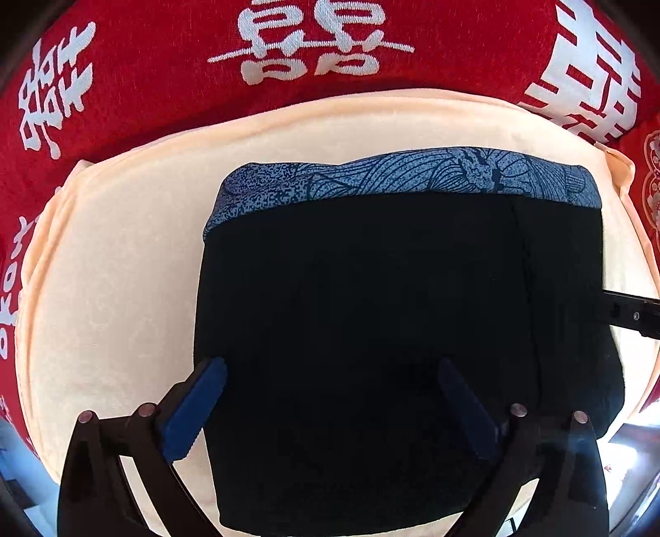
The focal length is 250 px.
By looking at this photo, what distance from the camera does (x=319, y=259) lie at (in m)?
0.12

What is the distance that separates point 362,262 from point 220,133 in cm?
19.5

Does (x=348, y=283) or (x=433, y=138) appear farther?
(x=433, y=138)

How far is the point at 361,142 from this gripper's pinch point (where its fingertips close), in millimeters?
168

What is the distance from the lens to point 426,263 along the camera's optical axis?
122 mm

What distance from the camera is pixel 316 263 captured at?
0.12 m

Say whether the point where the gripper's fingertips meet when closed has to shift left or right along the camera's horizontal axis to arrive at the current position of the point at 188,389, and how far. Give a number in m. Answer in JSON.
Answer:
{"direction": "left", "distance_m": 0.056}

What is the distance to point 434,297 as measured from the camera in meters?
0.12

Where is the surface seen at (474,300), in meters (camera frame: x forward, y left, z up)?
(0.118, -0.075, -0.011)

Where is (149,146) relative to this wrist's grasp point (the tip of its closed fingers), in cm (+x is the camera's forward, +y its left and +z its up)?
(6.9, 20.1, 18.1)

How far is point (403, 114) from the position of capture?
0.20 metres

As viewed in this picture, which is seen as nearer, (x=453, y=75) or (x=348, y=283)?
(x=348, y=283)

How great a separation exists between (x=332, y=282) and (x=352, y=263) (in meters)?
0.01

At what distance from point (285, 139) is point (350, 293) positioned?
159 mm

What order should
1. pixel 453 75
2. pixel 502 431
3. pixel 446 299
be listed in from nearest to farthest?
pixel 502 431, pixel 446 299, pixel 453 75

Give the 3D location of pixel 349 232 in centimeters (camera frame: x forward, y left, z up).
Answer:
(12.2, -0.8, 2.3)

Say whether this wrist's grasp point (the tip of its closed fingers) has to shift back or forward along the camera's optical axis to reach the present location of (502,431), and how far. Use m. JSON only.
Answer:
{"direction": "back", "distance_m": 0.078}

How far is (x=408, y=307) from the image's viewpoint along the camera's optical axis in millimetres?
118

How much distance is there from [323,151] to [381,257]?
0.412 ft

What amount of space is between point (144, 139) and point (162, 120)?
0.04m

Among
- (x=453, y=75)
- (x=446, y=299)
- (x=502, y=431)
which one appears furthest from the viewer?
(x=453, y=75)

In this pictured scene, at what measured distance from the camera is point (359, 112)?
0.20 meters

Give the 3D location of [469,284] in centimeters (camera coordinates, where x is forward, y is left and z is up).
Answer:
(12.0, -7.2, -0.3)

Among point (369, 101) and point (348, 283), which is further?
point (369, 101)

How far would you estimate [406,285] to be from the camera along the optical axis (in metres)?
0.12

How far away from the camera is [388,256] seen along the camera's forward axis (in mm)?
122

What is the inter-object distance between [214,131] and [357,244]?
195 mm
